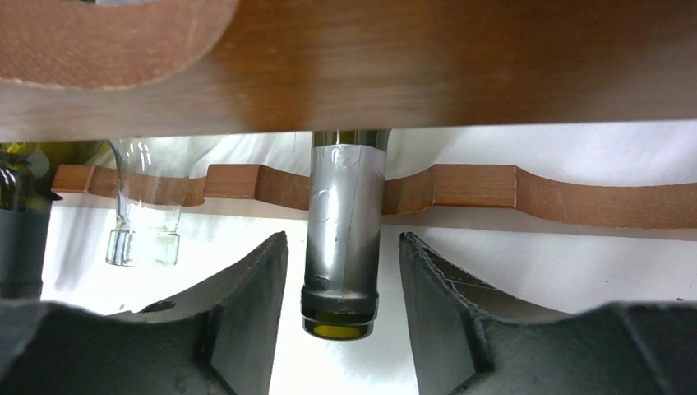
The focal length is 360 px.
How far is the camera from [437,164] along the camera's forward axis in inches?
4.81

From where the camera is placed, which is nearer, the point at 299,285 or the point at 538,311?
the point at 538,311

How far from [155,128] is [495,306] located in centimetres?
7.4

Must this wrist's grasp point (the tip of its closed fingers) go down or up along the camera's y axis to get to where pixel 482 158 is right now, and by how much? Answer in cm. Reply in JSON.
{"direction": "up", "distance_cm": 3.5}

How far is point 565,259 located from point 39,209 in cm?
26.5

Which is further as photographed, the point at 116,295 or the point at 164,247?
the point at 116,295

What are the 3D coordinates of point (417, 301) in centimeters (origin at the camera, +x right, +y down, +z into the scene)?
(2.3, 3.4, 11.8)

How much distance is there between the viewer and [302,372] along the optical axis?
16.3cm

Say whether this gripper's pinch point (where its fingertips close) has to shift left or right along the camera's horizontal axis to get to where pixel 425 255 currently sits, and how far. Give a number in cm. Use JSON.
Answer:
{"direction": "right", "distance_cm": 2.7}

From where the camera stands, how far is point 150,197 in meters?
0.165

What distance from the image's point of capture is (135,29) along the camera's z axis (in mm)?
47

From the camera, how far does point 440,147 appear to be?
6.49 inches

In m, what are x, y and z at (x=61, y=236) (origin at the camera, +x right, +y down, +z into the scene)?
(-0.186, 0.025, 0.230)

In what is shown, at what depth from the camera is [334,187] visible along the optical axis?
123 mm

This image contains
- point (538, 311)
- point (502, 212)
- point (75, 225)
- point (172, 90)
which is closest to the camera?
point (172, 90)

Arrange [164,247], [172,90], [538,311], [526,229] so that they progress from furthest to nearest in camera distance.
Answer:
1. [164,247]
2. [526,229]
3. [538,311]
4. [172,90]

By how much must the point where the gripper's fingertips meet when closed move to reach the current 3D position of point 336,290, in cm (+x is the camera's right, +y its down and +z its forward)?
(-0.2, 1.4, -3.0)

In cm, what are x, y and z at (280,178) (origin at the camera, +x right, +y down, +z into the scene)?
(-2.8, -0.8, 14.9)

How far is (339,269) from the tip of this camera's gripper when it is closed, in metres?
0.030

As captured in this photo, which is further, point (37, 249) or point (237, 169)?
point (37, 249)

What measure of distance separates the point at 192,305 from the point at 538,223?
116 millimetres

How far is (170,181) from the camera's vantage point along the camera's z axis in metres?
0.168

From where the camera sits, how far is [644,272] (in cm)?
13.2

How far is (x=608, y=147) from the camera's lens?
0.144 meters

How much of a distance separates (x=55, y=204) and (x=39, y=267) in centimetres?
5.5

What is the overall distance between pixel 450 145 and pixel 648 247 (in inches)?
3.32

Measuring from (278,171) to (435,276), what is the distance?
0.082 metres
